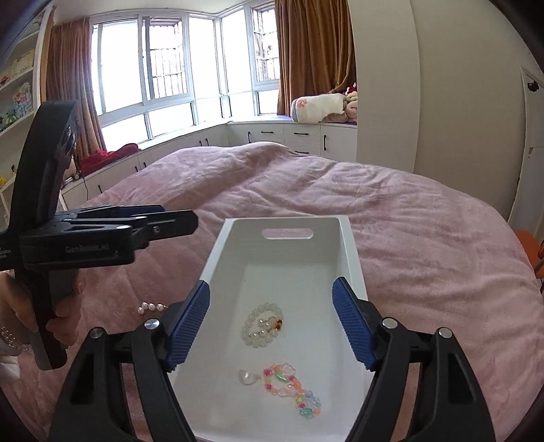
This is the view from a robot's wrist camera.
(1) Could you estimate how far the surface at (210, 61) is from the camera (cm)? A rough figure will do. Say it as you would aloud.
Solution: two hundred fifteen centimetres
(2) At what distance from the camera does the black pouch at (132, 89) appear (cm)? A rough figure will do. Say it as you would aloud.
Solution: not visible
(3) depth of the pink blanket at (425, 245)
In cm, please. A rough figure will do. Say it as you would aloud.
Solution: thirty-three centimetres
